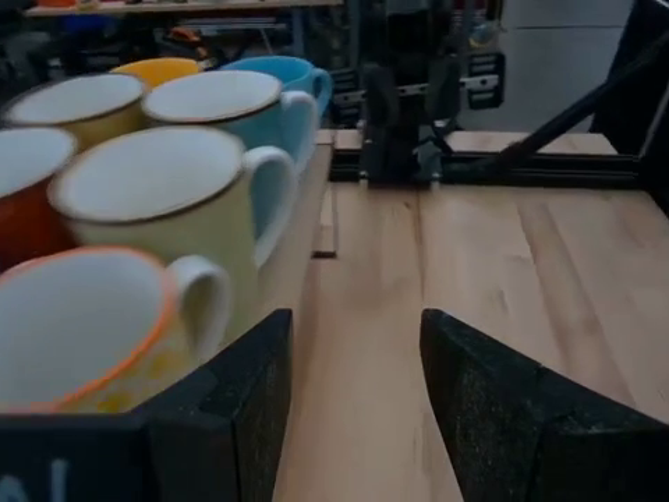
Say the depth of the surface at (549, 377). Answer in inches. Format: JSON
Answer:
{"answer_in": 2.8}
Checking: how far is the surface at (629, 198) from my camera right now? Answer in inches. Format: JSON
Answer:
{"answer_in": 26.1}
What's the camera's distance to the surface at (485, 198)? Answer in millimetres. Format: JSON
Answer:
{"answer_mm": 674}
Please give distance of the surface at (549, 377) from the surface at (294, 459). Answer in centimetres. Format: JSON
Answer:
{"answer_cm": 35.0}
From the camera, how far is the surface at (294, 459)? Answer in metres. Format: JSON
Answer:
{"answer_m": 0.378}
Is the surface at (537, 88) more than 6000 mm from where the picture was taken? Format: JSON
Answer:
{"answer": false}
